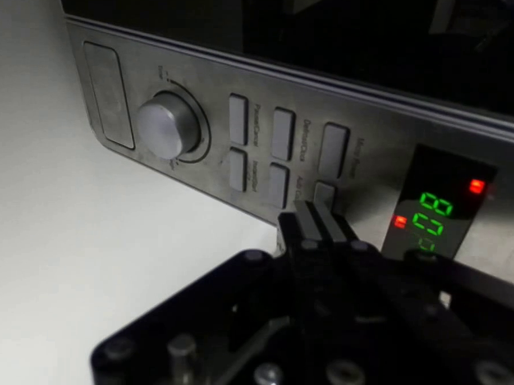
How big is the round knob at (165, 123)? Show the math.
Actual span ≈ 2.9 cm
Edge pixels: (149, 100), (186, 152)
Apparent span = √((186 − 149)² + (152 − 100)²) = 64 px
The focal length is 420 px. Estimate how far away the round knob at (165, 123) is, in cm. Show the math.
Depth = focal length × actual span ÷ apparent span = 420 × 2.9 ÷ 64 = 19.0 cm
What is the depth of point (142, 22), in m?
0.183
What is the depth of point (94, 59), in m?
0.215
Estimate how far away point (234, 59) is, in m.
0.165
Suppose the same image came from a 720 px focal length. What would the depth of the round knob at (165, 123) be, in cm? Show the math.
Depth = focal length × actual span ÷ apparent span = 720 × 2.9 ÷ 64 = 32.6 cm
